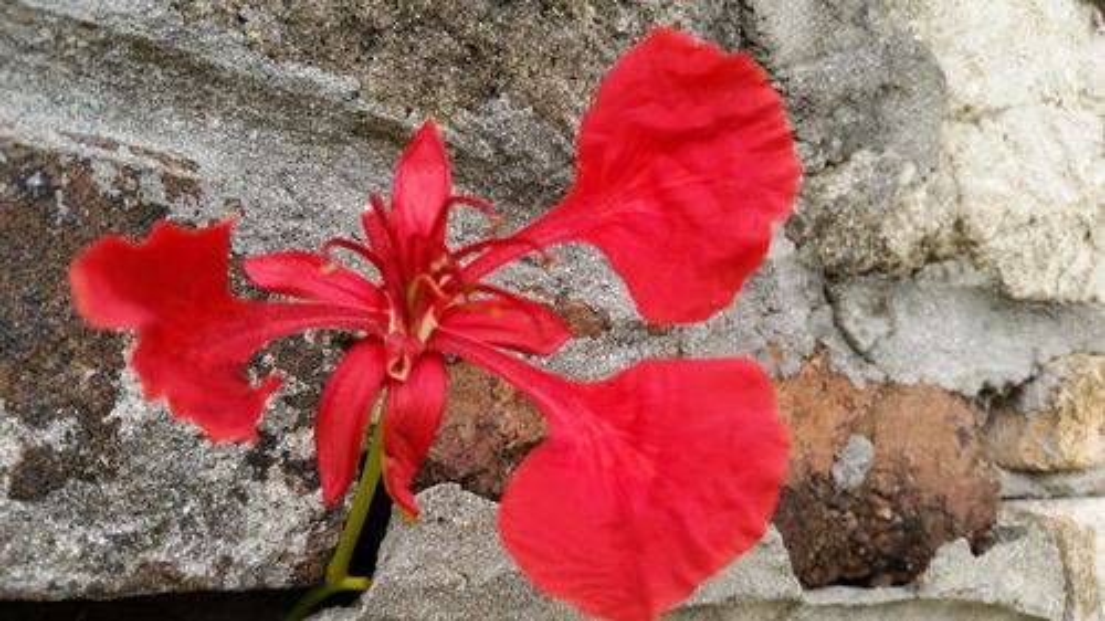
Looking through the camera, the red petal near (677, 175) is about 26.7 cm away.
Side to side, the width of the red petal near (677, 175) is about 3.5 cm.
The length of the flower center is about 1.7 cm.
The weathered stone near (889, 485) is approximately 3.7 cm in width.
